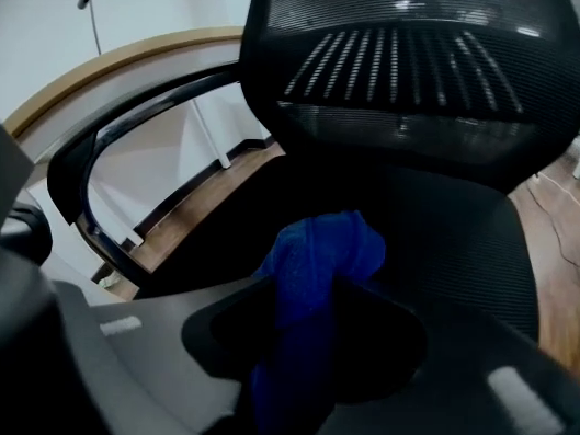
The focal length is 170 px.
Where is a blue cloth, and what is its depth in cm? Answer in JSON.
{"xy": [318, 249], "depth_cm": 9.6}
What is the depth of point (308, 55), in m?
0.196
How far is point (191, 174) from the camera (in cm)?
118.1
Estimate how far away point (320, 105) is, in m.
0.238
